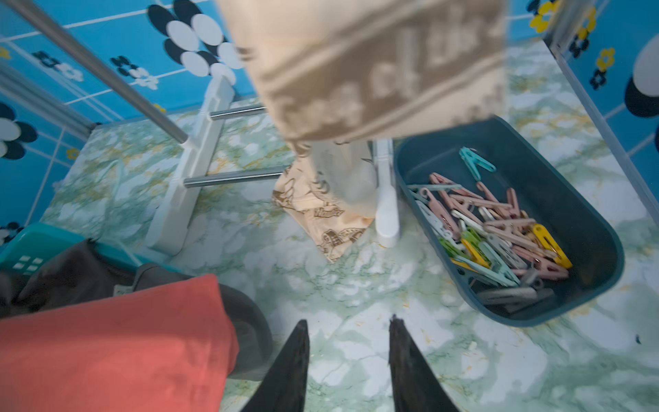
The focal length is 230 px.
**Question:** Want to know: the pink clothespin at (438, 209) or the dark teal tray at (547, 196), nearer the gripper tips? Tell me briefly.
**Answer:** The nearer one: the pink clothespin.

